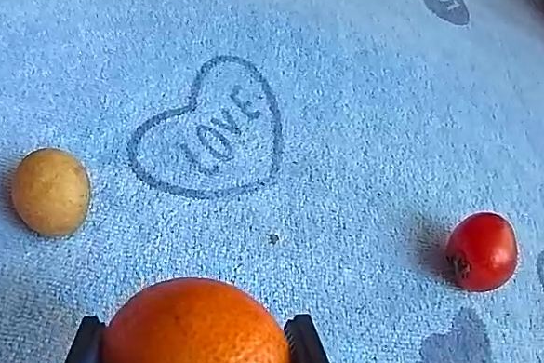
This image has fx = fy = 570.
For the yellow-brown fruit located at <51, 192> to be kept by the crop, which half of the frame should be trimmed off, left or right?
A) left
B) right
B
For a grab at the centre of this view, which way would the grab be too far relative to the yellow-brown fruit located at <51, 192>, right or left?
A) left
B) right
B
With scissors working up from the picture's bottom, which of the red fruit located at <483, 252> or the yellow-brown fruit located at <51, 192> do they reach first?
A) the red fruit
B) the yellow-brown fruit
A
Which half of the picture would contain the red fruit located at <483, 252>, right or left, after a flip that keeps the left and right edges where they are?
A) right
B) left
A
